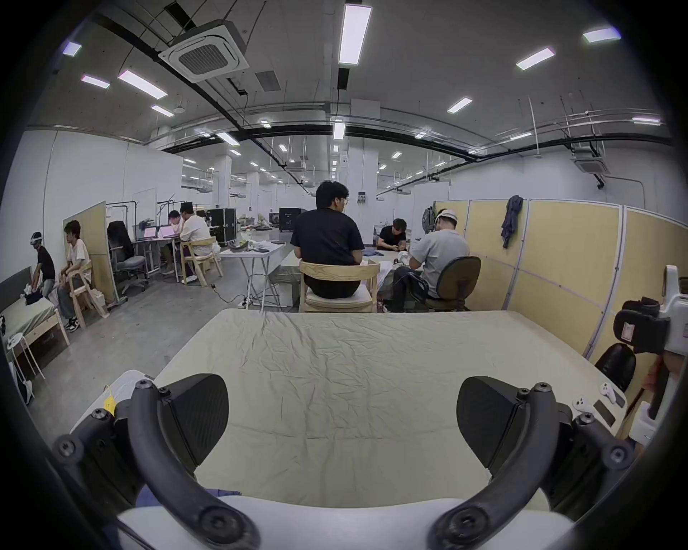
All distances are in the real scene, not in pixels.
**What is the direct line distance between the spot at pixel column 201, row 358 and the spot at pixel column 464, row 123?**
9.32 meters or so.

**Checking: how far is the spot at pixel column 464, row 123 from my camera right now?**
5.41 meters or so.

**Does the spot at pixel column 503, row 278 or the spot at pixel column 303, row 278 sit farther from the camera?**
Probably the spot at pixel column 503, row 278.

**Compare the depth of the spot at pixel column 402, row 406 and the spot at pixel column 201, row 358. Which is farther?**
The spot at pixel column 201, row 358 is the farther one.

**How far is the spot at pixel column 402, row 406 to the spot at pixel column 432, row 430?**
Somewhere around 0.12 meters.

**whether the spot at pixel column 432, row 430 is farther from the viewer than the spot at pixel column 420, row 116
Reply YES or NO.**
NO.

